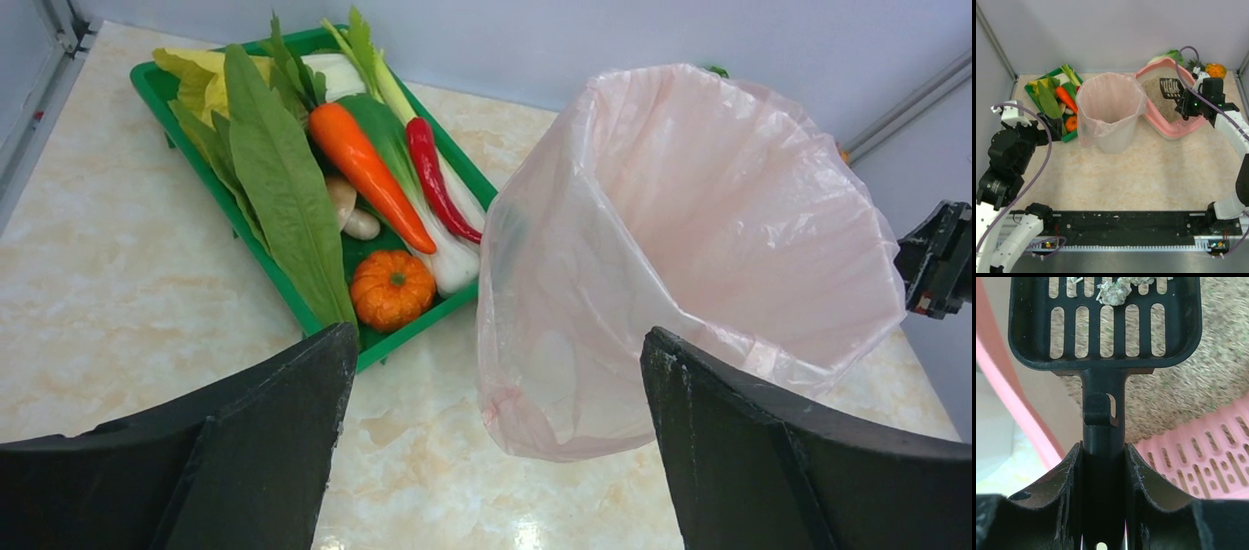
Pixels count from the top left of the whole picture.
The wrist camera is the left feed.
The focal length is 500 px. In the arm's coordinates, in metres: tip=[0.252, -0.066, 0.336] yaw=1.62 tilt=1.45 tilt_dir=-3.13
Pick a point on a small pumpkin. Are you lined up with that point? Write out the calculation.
Small pumpkin: at (392, 289)
Spot straight below the gripper: (373, 499)
Error right in the picture ≈ -0.012 m, after correcting for the viewing angle (in raw pixels, the point is right of the landing spot)
Error up in the picture ≈ 0.167 m
Picture right, in the arm's axes = (cos(yaw), sin(yaw)) = (cos(1.62), sin(1.62)) = (-0.049, 0.999)
Picture up, in the arm's axes = (-sin(yaw), cos(yaw)) = (-0.999, -0.049)
Move = error right · picture right + error up · picture up = -0.012 · (-0.049, 0.999) + 0.167 · (-0.999, -0.049) = (-0.166, -0.020) m
New position = tip + move = (0.252, -0.066) + (-0.166, -0.020) = (0.086, -0.086) m
Length of the move = √((-0.166)² + (-0.020)²) = 0.167 m
Lined up (within 0.02 m)? 0.167 ≥ 0.02, so no
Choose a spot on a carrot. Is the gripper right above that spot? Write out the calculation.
Carrot: at (367, 172)
Spot straight below the gripper: (373, 499)
Error right in the picture ≈ -0.051 m
Error up in the picture ≈ 0.260 m
Picture right, in the arm's axes = (cos(yaw), sin(yaw)) = (cos(1.62), sin(1.62)) = (-0.049, 0.999)
Picture up, in the arm's axes = (-sin(yaw), cos(yaw)) = (-0.999, -0.049)
Move = error right · picture right + error up · picture up = -0.051 · (-0.049, 0.999) + 0.260 · (-0.999, -0.049) = (-0.257, -0.064) m
New position = tip + move = (0.252, -0.066) + (-0.257, -0.064) = (-0.005, -0.130) m
Length of the move = √((-0.257)² + (-0.064)²) = 0.265 m
Lined up (within 0.02 m)? 0.265 ≥ 0.02, so no
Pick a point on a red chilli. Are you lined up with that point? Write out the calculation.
Red chilli: at (433, 172)
Spot straight below the gripper: (373, 499)
Error right in the picture ≈ 0.011 m
Error up in the picture ≈ 0.291 m
Picture right, in the arm's axes = (cos(yaw), sin(yaw)) = (cos(1.62), sin(1.62)) = (-0.049, 0.999)
Picture up, in the arm's axes = (-sin(yaw), cos(yaw)) = (-0.999, -0.049)
Move = error right · picture right + error up · picture up = 0.011 · (-0.049, 0.999) + 0.291 · (-0.999, -0.049) = (-0.291, -0.003) m
New position = tip + move = (0.252, -0.066) + (-0.291, -0.003) = (-0.039, -0.069) m
Length of the move = √((-0.291)² + (-0.003)²) = 0.291 m
Lined up (within 0.02 m)? 0.291 ≥ 0.02, so no
